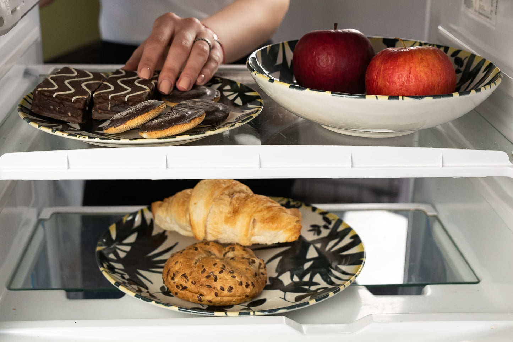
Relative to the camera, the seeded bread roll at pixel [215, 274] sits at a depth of 0.755 meters.
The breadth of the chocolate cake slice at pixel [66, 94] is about 0.050 meters.
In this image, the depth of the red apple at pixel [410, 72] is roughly 0.666 meters.
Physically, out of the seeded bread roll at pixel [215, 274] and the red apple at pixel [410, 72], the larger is the seeded bread roll.
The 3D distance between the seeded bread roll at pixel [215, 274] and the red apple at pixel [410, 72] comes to 0.262 meters.
